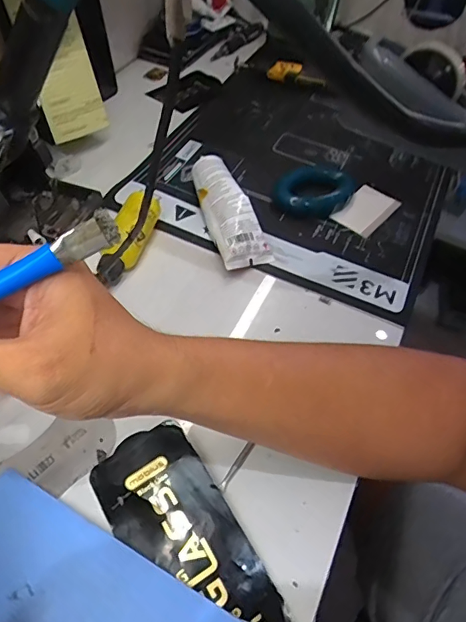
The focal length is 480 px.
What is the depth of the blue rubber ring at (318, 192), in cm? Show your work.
Opposite edges: (273, 190), (353, 194)
Real size: about 9.0 cm
Apparent size = sqrt((353 - 273)^2 + (194 - 190)^2) = 80 px
Distance from the camera = focal length * real size / apparent size = 480 * 9.0 / 80 = 54.0 cm
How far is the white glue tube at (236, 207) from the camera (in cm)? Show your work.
Opposite edges: (203, 156), (250, 266)
Real size: about 12.5 cm
Apparent size = sqrt((250 - 203)^2 + (266 - 156)^2) = 120 px
Distance from the camera = focal length * real size / apparent size = 480 * 12.5 / 120 = 50.0 cm
